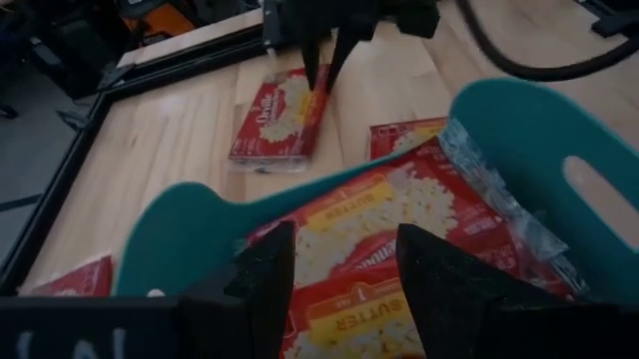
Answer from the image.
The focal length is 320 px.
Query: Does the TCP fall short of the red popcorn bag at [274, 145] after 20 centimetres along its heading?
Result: yes
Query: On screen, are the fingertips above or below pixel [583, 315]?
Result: above
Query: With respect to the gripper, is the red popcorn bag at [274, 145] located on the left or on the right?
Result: left
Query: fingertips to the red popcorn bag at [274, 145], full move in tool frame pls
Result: 6.6 centimetres to the left, 3.2 centimetres down and 27.1 centimetres forward
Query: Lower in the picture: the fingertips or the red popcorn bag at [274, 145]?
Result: the fingertips
